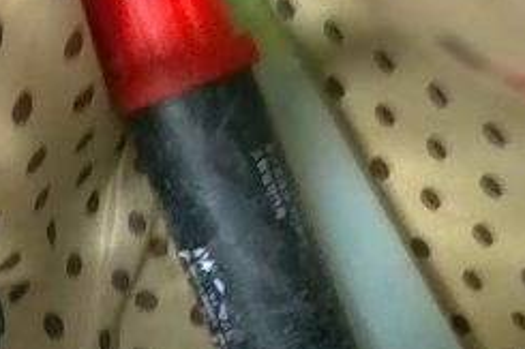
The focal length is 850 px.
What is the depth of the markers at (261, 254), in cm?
11.8
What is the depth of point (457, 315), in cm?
12.8
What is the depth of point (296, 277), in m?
0.112
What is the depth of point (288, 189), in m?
0.114
